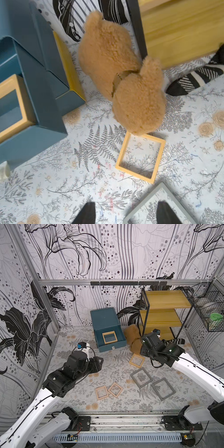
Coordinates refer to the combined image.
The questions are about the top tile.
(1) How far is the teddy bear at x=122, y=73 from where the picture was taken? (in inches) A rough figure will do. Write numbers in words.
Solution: twelve inches
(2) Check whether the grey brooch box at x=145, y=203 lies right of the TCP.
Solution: yep
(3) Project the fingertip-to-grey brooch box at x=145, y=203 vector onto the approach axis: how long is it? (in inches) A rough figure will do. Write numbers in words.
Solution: six inches
